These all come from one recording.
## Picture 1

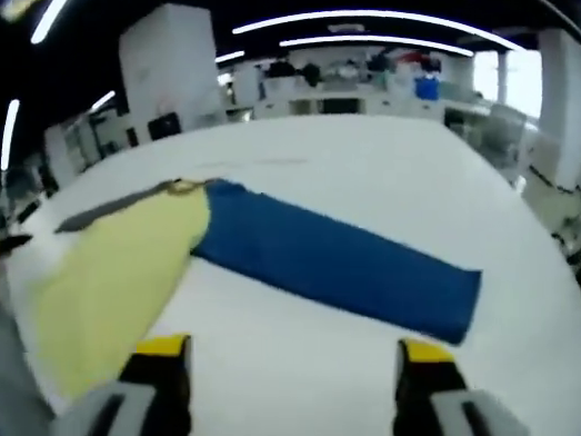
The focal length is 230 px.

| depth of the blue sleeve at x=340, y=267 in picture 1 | 0.22m |
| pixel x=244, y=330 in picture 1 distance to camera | 0.18m |
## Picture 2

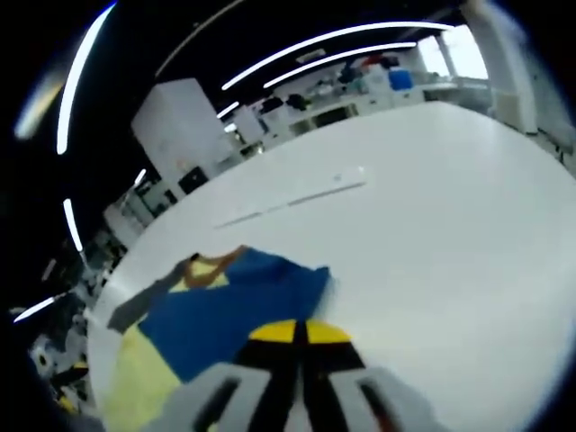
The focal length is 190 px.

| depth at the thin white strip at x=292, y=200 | 0.30m |
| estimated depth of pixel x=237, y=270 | 0.20m |
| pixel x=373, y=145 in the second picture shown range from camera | 0.35m |
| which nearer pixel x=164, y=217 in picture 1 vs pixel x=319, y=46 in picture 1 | Pixel x=164, y=217 in picture 1 |
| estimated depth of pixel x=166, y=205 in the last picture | 4.47m |
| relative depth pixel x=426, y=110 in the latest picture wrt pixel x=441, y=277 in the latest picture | 0.34m |
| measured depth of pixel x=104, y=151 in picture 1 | 4.26m |
